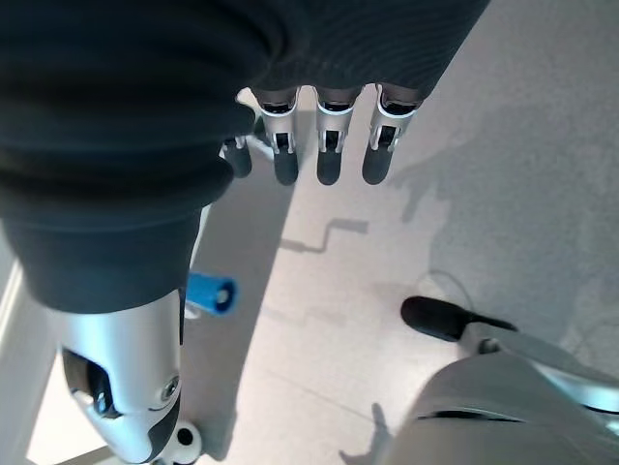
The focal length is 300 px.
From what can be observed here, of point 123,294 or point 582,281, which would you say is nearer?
point 123,294

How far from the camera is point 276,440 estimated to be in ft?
2.115

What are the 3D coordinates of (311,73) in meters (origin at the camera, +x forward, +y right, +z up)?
(0.084, 0.005, 0.047)

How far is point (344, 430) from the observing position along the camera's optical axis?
0.610 metres

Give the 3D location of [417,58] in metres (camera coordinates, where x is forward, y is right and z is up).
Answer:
(0.078, 0.031, 0.048)

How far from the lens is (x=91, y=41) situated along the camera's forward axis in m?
0.042

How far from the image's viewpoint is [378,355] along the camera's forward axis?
605 millimetres

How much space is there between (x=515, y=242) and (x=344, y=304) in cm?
32.9

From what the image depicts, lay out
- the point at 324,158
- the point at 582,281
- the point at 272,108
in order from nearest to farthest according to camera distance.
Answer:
the point at 272,108 < the point at 324,158 < the point at 582,281

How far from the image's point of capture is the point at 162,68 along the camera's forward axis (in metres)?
0.048

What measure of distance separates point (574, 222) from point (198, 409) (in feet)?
2.717

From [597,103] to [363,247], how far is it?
47.4cm

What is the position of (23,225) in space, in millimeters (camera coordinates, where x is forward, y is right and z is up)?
(56, -49, 4)

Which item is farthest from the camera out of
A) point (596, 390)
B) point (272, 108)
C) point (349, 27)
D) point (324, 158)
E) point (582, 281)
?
point (582, 281)

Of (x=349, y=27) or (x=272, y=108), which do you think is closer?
(x=349, y=27)

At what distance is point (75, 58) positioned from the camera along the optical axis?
42 mm

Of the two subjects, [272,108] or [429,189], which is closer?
[272,108]

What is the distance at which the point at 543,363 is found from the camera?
0.247m

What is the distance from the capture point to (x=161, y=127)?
51 millimetres

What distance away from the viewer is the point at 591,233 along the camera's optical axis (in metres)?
0.521

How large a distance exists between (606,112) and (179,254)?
762mm

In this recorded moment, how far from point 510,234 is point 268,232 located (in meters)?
0.464

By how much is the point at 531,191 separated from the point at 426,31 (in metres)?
0.625
